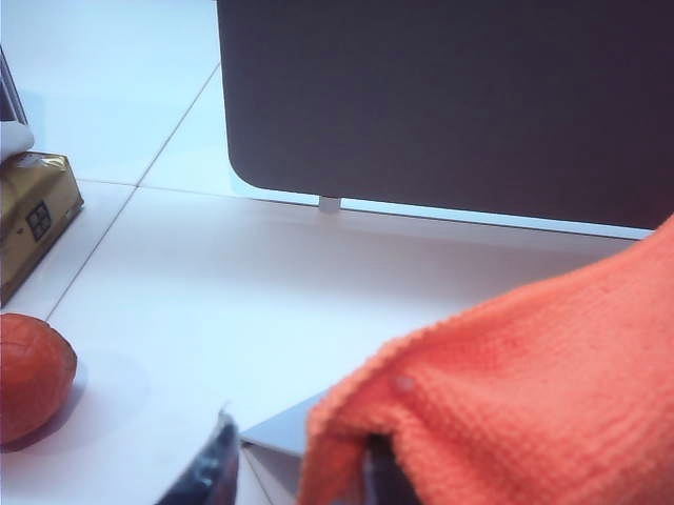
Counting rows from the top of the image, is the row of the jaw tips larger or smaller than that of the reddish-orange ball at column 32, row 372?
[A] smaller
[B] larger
B
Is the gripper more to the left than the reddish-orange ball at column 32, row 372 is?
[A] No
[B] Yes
A
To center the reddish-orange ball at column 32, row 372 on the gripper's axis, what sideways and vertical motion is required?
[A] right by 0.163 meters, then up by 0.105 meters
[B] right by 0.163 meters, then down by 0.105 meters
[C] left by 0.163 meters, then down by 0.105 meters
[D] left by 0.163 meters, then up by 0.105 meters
C
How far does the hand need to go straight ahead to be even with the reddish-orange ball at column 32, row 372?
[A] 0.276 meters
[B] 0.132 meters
B
